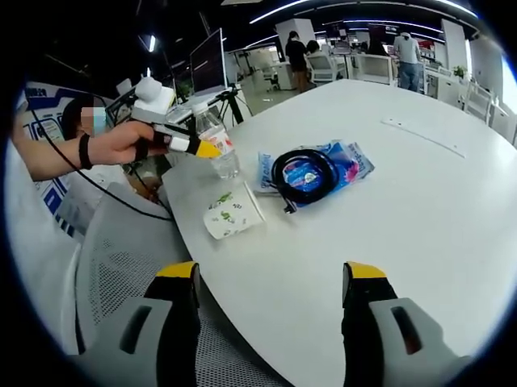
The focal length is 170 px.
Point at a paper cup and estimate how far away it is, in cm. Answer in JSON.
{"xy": [236, 211], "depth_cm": 22.8}
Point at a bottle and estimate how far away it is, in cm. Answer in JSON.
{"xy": [211, 129], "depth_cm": 28.9}
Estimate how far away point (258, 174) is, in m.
0.32
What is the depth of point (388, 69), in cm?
120.8
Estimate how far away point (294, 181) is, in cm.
27.3
